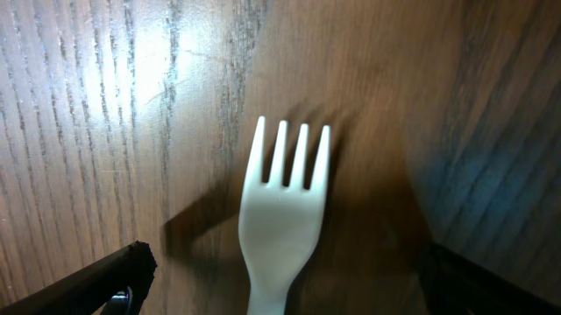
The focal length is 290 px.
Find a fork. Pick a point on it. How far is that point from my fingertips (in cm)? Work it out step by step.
Where the fingertips would meet: pixel (279, 258), depth ~ 9.5 cm
Fork: pixel (281, 210), depth ~ 8.8 cm
Ahead = object depth - fingertip depth = 8.8 - 9.5 = -0.7 cm
Right of the fingertips ~ 0.1 cm
Down from the fingertips ~ -1.8 cm
Distance = sqrt(ahead**2 + right**2 + down**2) = sqrt((-0.7)**2 + 0.1**2 + (-1.8)**2) = 1.9 cm
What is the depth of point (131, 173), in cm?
9.2
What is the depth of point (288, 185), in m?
0.086
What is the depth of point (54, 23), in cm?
7.7
